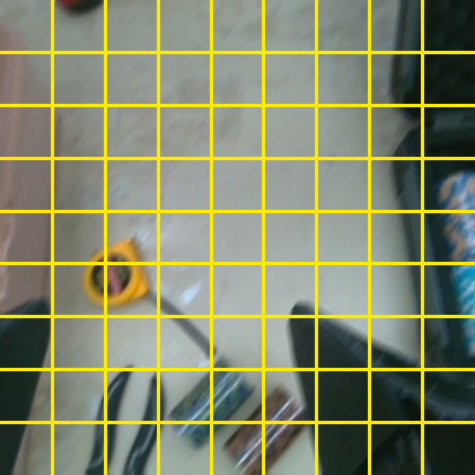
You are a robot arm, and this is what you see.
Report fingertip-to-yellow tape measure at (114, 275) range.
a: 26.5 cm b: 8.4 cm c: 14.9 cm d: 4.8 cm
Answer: a
